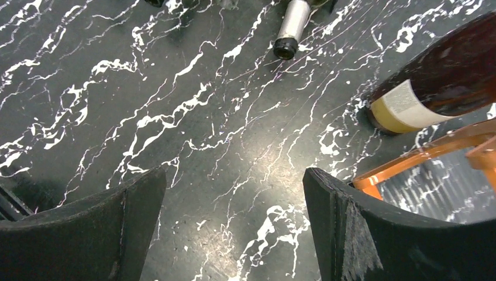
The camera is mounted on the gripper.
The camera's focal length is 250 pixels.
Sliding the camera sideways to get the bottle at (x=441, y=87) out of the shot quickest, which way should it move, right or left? left
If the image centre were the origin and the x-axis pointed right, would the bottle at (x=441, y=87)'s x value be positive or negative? positive
